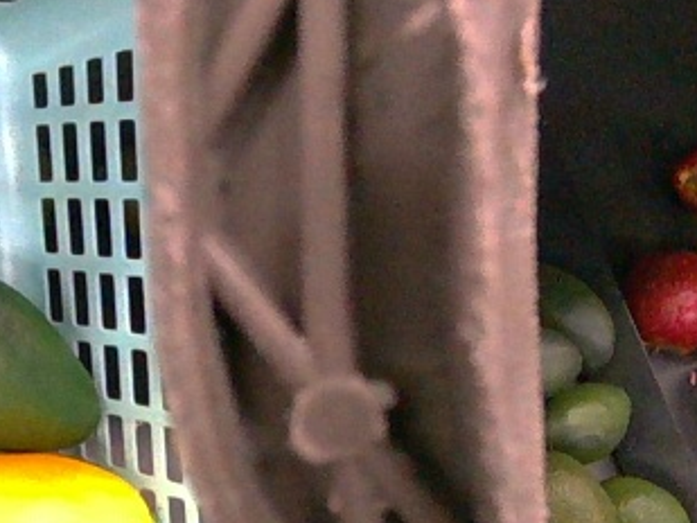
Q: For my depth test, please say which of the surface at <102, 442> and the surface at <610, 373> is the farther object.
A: The surface at <610, 373>.
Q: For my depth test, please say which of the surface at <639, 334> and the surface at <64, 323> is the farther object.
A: The surface at <639, 334>.
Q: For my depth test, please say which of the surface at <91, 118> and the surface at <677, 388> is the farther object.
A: The surface at <677, 388>.
